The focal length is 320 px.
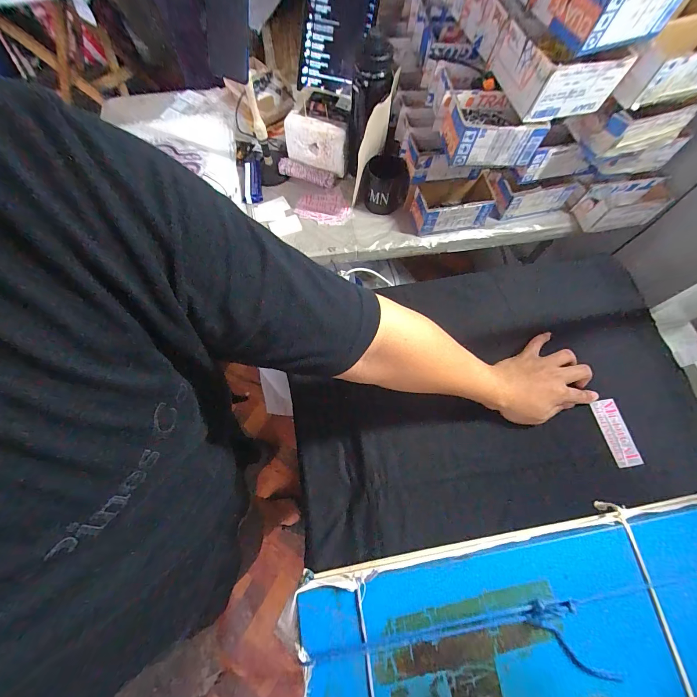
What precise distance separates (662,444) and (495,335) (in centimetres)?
28.7

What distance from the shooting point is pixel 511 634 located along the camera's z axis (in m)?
0.275

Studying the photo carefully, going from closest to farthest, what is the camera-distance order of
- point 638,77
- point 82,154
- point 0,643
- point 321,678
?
point 82,154
point 0,643
point 321,678
point 638,77

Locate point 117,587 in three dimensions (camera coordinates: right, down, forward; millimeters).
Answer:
(-165, 171, 231)

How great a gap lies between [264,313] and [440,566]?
0.277 metres

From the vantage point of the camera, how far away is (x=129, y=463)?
188mm

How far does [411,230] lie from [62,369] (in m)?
0.747

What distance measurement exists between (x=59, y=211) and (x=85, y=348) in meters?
0.059

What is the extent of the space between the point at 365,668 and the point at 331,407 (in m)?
0.273

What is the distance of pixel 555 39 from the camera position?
1.737 ft

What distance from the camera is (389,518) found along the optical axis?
42.2 cm

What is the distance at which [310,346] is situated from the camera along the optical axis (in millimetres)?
238

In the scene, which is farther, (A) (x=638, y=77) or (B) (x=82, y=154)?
(A) (x=638, y=77)

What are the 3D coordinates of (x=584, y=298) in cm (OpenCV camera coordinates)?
(39.1, -8.3, 53.4)

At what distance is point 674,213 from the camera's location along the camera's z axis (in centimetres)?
72.0

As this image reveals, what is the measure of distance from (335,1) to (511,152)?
0.485 m

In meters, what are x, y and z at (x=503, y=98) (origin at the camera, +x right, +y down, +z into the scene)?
(0.275, -0.444, 0.572)

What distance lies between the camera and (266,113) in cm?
87.8

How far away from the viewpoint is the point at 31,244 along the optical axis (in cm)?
12.8

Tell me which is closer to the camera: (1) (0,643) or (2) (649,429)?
(1) (0,643)

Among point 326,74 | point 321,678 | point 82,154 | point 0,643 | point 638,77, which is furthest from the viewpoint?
point 326,74

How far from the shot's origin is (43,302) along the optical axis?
0.447 feet

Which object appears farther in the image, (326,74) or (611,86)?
(326,74)
